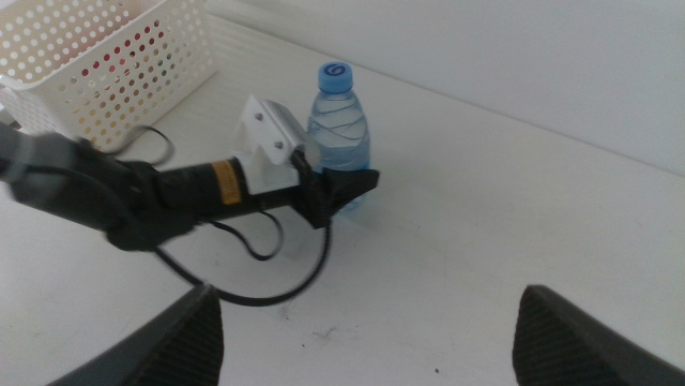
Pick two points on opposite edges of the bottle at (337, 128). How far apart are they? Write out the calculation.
True size ≈ 10.4 cm
Endpoints: (326, 63), (344, 170)
Size in pixels = √((344 - 326)² + (170 - 63)²) = 109 px
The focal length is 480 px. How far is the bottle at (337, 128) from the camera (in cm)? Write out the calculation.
Depth = focal length × true size / size in pixels = 480 × 10.4 / 109 = 45.8 cm
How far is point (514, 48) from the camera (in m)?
0.58
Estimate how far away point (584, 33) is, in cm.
51.5
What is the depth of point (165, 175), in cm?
39.8
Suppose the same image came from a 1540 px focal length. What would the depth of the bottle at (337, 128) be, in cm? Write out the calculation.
Depth = focal length × true size / size in pixels = 1540 × 10.4 / 109 = 146.9 cm
